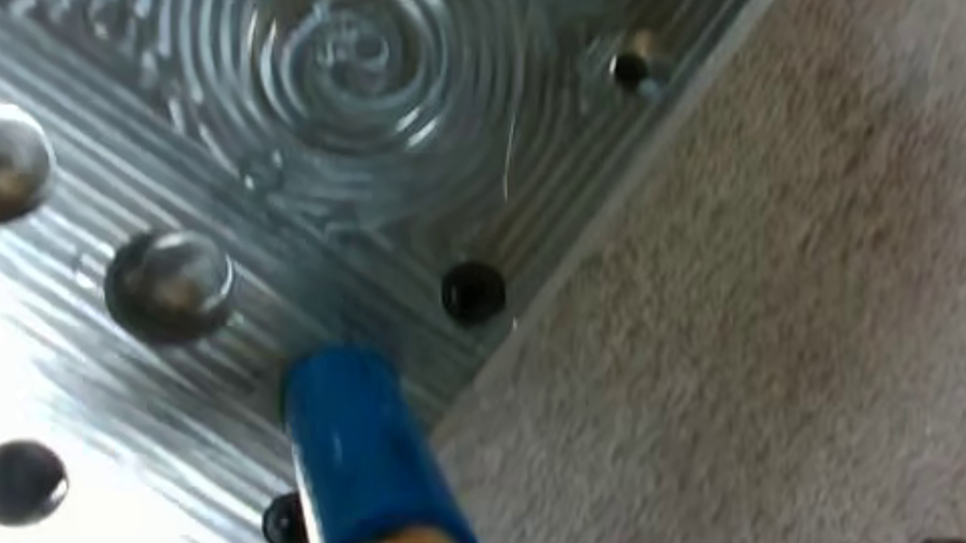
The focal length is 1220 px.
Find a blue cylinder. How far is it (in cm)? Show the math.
Location: (371, 481)
Endpoints: (303, 499), (439, 472)
Span in pixels = √((439 − 303)² + (499 − 472)²) = 139 px
Actual span ≈ 1.8 cm
Depth = focal length × actual span / span in pixels = 1220 × 1.8 / 139 = 15.8 cm
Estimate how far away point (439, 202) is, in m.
0.195
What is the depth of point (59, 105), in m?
0.178
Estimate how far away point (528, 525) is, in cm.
26.4
